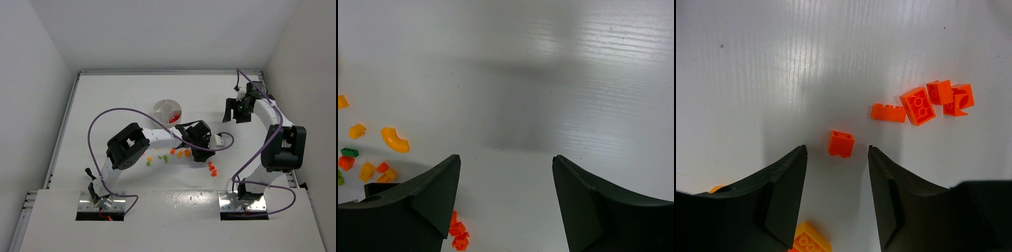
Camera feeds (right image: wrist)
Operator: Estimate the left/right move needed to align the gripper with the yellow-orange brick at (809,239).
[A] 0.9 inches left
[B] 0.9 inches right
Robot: A
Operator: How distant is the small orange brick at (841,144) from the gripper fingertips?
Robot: 0.4 inches
